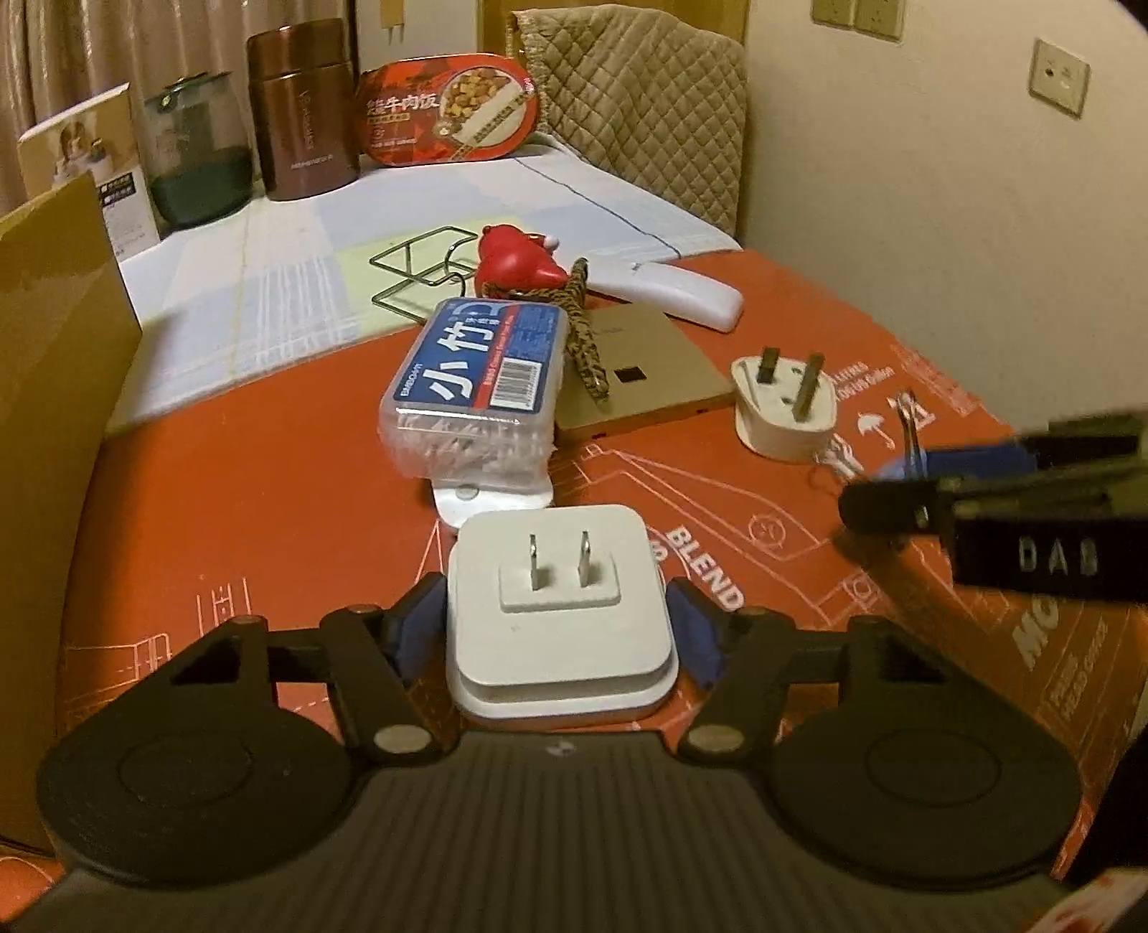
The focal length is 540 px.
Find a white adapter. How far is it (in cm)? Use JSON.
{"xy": [560, 633], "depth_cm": 12.6}
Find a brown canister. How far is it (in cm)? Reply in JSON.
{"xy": [296, 66], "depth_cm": 37.5}
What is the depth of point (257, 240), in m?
0.390
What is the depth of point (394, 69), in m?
0.459
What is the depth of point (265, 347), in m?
0.270
